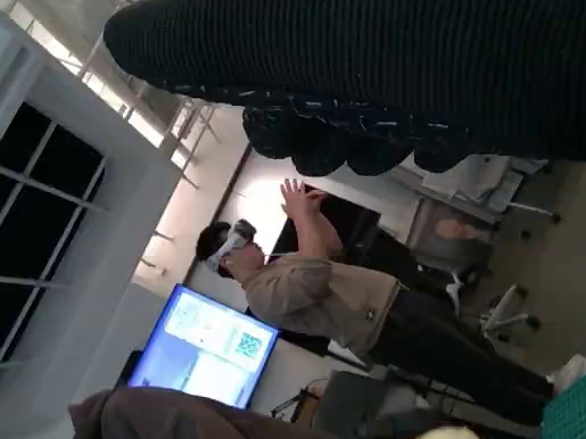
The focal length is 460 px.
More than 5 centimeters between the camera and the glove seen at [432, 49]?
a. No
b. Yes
b

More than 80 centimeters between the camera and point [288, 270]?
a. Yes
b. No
a

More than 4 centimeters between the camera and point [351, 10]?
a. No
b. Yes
b

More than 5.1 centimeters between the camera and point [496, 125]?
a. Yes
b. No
a

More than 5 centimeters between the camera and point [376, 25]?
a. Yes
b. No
a

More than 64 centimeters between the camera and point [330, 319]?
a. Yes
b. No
a

